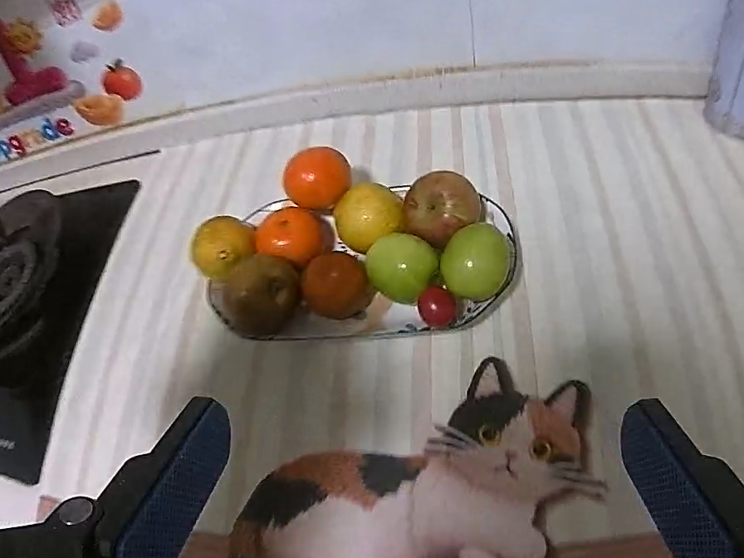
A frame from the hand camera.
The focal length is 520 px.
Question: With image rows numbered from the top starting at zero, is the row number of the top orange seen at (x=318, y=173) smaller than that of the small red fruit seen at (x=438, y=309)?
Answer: yes

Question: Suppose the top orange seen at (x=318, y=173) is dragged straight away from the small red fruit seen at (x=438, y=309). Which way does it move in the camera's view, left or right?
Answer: left

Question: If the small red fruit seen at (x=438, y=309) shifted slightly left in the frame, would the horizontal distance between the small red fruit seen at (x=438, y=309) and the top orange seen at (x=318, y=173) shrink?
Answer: yes

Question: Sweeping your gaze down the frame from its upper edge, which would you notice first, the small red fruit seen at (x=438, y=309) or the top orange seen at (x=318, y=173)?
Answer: the top orange

